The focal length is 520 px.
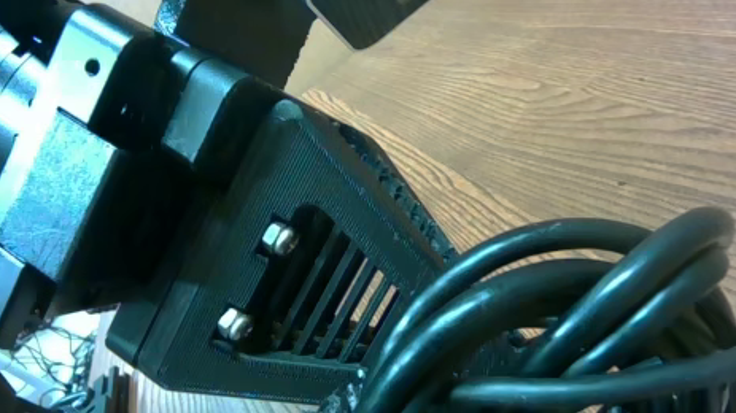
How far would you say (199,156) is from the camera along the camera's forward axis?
0.301 feet

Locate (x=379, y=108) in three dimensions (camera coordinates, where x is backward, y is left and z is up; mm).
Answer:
(-650, -15, 121)

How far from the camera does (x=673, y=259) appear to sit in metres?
0.074

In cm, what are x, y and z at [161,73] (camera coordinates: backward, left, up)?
(-9.1, 3.6, 2.3)

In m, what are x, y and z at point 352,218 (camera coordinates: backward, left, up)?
(-0.103, 0.003, -0.002)

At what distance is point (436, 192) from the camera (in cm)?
44.7

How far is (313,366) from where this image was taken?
111mm

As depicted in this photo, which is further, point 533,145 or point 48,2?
point 533,145

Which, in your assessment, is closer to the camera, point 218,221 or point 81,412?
point 218,221

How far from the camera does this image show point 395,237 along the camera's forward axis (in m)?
0.103

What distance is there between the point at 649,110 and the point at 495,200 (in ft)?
0.426

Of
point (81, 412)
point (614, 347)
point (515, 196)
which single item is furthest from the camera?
point (81, 412)

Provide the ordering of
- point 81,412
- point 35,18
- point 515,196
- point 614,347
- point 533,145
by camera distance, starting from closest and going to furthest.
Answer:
point 614,347 < point 35,18 < point 515,196 < point 533,145 < point 81,412

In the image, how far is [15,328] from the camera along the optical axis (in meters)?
0.092

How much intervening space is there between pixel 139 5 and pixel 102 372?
511 millimetres

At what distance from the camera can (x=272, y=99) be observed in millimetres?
100

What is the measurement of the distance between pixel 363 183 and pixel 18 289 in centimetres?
6.4

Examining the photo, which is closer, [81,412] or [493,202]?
[493,202]

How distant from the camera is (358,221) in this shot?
0.103m

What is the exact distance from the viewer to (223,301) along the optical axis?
4.17 inches

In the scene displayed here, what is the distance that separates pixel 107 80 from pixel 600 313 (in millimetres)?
85

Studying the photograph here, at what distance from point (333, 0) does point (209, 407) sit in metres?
0.376
